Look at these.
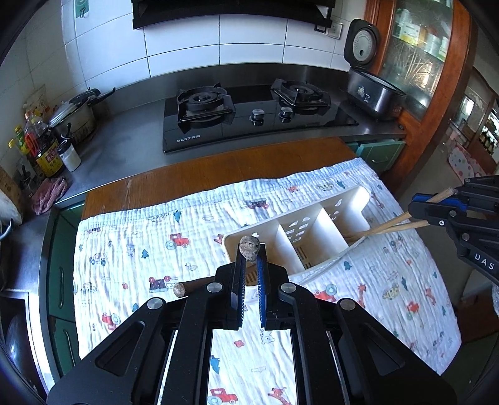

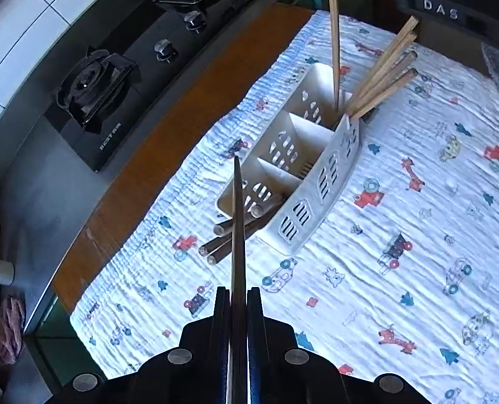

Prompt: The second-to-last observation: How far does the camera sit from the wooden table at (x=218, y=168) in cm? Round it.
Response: approximately 45 centimetres

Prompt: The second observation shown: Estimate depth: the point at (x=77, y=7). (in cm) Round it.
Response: approximately 70 centimetres

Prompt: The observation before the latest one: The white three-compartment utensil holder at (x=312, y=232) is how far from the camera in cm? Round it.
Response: approximately 26 centimetres

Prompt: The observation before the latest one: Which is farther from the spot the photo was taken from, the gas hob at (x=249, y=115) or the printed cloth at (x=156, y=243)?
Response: the gas hob

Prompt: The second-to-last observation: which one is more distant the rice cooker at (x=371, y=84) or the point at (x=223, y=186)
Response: the rice cooker at (x=371, y=84)

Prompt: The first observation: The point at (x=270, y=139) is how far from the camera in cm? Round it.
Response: approximately 56 centimetres

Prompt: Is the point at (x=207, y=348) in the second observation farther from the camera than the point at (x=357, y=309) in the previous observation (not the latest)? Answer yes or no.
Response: yes

